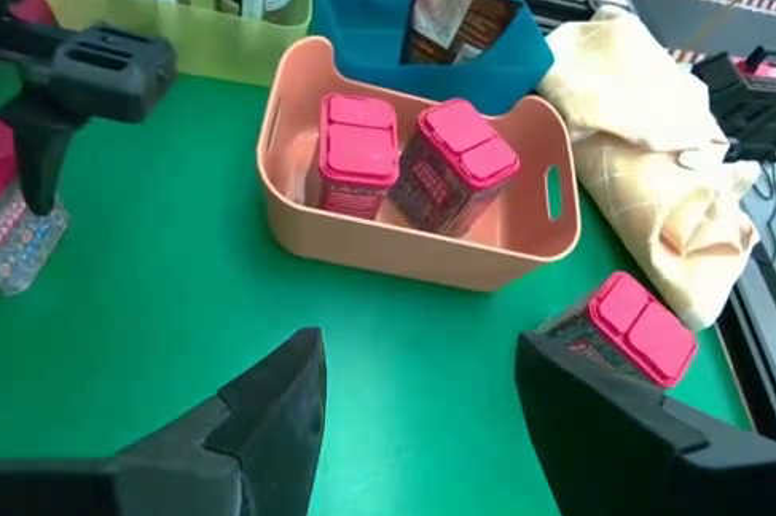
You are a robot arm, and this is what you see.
is the red-lidded box at 619,330 too far away for the fingertips if they can only reach 12 in? Write 1 for yes and 0 for no.
0
Is the yellow cloth at 630,99 left of the robot's gripper in this frame? Write 1 for yes and 0 for no.
0
Say right or left: where are the gripper jaws relative to the salmon plastic tray at 520,236 in the photo?
left
